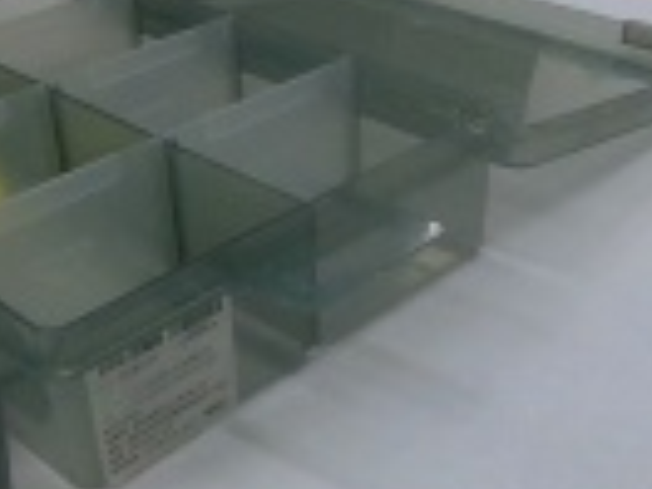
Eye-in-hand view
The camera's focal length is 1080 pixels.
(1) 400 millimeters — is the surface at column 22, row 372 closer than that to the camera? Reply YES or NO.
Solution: YES.
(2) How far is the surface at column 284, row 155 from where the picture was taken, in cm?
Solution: Approximately 28.1 centimeters.
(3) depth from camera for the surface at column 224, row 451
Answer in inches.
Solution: I'd say 8.6 inches.
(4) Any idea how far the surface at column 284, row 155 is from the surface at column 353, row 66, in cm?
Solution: It comes to 3.1 centimeters.
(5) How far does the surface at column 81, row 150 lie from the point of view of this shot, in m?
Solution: Roughly 0.279 meters from the viewpoint.
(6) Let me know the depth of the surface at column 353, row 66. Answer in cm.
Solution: It's about 29.0 centimeters away.
